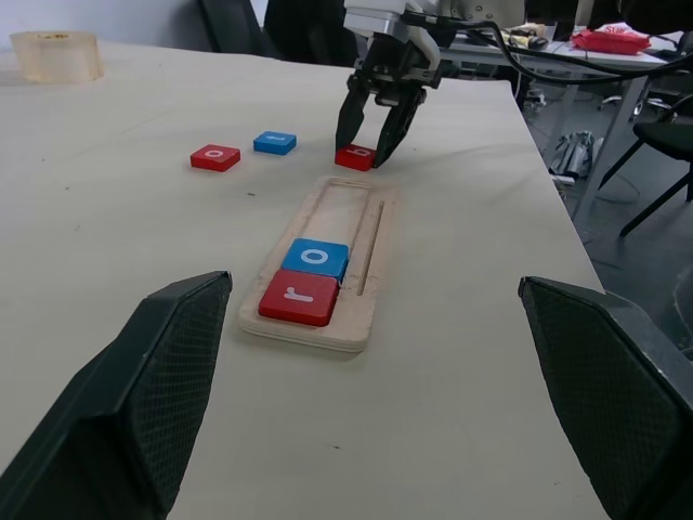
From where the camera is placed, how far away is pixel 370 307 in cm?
21.8

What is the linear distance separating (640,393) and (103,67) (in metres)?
0.79

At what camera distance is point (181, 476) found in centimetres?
7.2

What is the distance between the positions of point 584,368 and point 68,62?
0.68 metres

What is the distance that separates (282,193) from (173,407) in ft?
0.89

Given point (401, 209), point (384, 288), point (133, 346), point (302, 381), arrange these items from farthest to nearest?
point (401, 209)
point (384, 288)
point (302, 381)
point (133, 346)

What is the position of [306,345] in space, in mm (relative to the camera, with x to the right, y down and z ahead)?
(-18, 39, 200)

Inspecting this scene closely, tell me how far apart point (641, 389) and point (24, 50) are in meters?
0.69

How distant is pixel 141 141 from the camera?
40.4 centimetres

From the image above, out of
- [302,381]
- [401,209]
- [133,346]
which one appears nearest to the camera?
[133,346]

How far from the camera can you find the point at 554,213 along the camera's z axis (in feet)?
1.11

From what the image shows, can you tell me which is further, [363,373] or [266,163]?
[266,163]

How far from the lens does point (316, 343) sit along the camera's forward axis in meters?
0.20

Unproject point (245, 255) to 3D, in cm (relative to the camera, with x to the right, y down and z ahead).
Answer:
(-6.1, -0.5, 25.8)

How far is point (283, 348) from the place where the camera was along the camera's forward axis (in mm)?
198

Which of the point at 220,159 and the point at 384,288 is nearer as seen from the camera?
the point at 384,288

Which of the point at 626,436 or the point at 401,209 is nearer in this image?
the point at 626,436

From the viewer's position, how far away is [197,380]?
0.263 feet

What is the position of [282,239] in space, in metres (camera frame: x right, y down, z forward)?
(-0.040, -0.014, 0.270)

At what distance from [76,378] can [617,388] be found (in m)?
0.08

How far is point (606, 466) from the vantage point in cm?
6.9

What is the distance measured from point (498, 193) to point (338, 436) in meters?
0.27

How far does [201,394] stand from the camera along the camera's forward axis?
0.08 m
